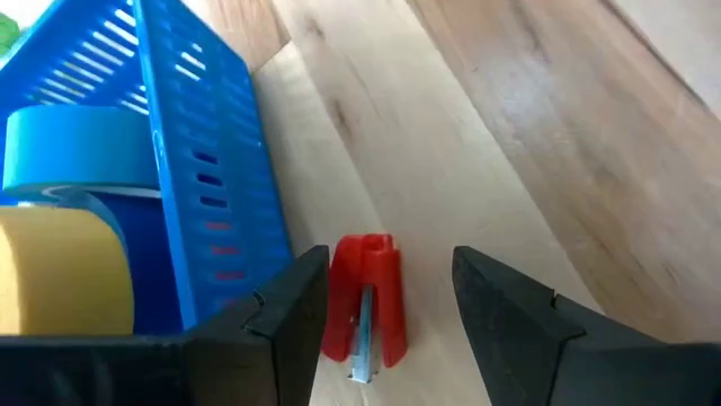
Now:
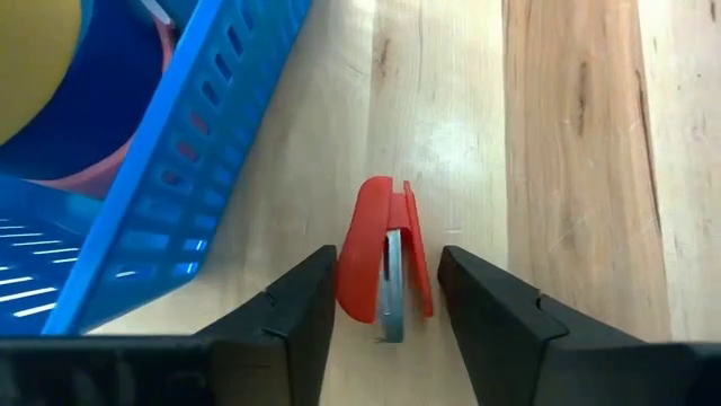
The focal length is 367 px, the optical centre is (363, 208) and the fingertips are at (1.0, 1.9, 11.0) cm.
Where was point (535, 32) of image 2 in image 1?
[449, 4]
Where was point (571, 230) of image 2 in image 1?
[599, 162]
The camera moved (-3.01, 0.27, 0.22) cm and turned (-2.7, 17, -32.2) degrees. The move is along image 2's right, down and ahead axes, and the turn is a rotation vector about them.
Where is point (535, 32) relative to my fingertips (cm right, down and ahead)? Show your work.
In image 1: (449, 4)
Lens distortion: small
With the camera's turn undone = (449, 4) rotated by (2.7, -17, 32.2) degrees = (440, 42)
Parallax in x = 440 - 535 = -95 px
Pixels from centre = 440 - 363 = 77 px
Depth = (focal length × move right - pixels from centre × move ahead) / parallax = (367 × (-3.01) - 77 × 0.22) / (-95) = (-1104.67 - 16.94) / (-95) = -1121.61 / (-95) = 11.8 cm
Right of the camera = (x - centre x) × depth / focal length = (535 - 363) × 11.8 / 367 = 5.5 cm
Down from the camera = (y - centre y) × depth / focal length = (32 - 208) × 11.8 / 367 = -5.7 cm
Offset = (right, down, depth) - fingertips = (5.5, -5.7, 11.8) - (1.0, 1.9, 11.0) = (4.5, -7.6, 0.8) cm
Between the fingers? no
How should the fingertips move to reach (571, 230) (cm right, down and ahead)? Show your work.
In image 1: (599, 162)
Lens distortion: small
With the camera's turn undone = (599, 162) rotated by (2.7, -17, 32.2) degrees = (465, 241)
Parallax in x = 465 - 571 = -106 px
Pixels from centre = 465 - 363 = 102 px
Depth = (focal length × move right - pixels from centre × move ahead) / parallax = (367 × (-3.01) - 102 × 0.22) / (-106) = (-1104.67 - 22.44) / (-106) = -1127.11 / (-106) = 10.6 cm
Right of the camera = (x - centre x) × depth / focal length = (571 - 363) × 10.6 / 367 = 6.0 cm
Down from the camera = (y - centre y) × depth / focal length = (230 - 208) × 10.6 / 367 = 0.6 cm
Offset = (right, down, depth) - fingertips = (6.0, 0.6, 10.6) - (1.0, 1.9, 11.0) = (5.0, -1.3, -0.4) cm
Between the fingers? no
